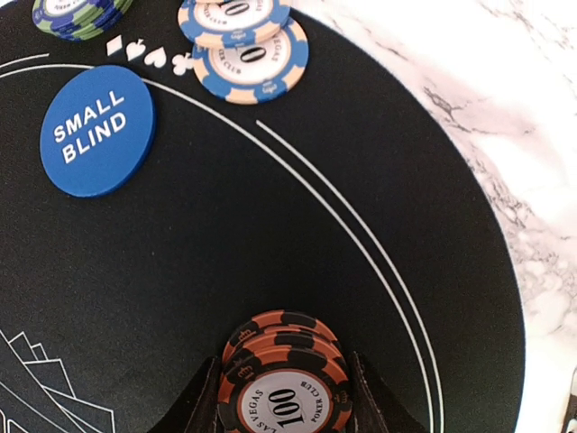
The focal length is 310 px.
How far into the scene is pixel [502, 251], counting from the camera?
100 millimeters.
how far between pixel [257, 142] and pixel [68, 13]
90 millimeters.
what depth is pixel [77, 95] at
92 millimeters.
How far is pixel [208, 291] from where the picture was taken?
95 millimeters.
Give me the range from the camera to pixel [68, 13].
80 millimeters.
